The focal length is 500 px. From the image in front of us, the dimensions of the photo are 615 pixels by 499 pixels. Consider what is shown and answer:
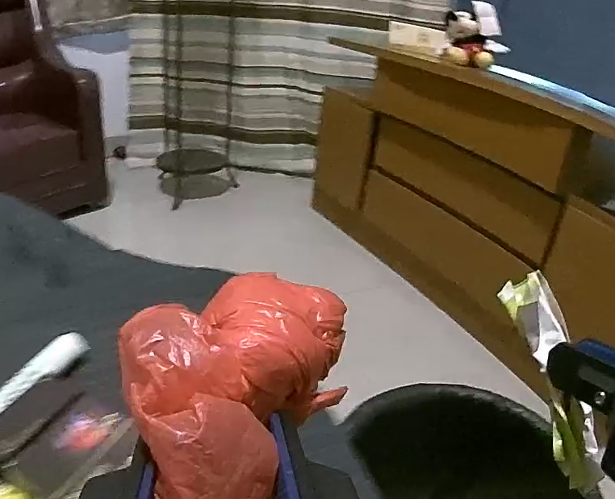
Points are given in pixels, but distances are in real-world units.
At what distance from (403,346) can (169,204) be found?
1044 mm

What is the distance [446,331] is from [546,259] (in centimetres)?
37.3

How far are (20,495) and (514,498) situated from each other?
0.403 meters

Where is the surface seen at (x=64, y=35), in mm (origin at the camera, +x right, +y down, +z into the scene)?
(-1012, -982, 1845)

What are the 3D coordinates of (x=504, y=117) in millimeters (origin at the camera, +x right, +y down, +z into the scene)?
(447, -301, 1025)

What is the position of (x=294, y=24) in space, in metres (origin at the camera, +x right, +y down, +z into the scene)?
(-0.021, -0.902, 1.840)

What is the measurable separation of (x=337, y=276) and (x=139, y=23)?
4.555ft

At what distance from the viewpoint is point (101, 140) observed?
5.263 ft

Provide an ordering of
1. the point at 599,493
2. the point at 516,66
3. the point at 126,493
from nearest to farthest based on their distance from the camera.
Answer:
the point at 126,493 → the point at 599,493 → the point at 516,66

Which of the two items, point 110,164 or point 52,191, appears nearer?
point 52,191

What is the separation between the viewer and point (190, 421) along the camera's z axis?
8.6 centimetres

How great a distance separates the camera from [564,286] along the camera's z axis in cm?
98.6

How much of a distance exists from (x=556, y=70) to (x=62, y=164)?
1654mm

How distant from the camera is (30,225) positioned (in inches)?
16.54

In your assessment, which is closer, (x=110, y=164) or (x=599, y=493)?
(x=599, y=493)

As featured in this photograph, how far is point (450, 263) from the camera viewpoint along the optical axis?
1302 mm

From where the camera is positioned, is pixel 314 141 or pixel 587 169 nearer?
pixel 587 169

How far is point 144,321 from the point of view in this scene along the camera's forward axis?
9.7 centimetres

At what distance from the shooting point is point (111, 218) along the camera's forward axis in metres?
1.655

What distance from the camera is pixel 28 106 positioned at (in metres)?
1.691

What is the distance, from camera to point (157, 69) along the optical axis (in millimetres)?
1941

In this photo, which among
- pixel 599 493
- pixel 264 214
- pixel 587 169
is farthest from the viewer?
pixel 264 214

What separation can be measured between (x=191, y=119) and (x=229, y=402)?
6.629 feet
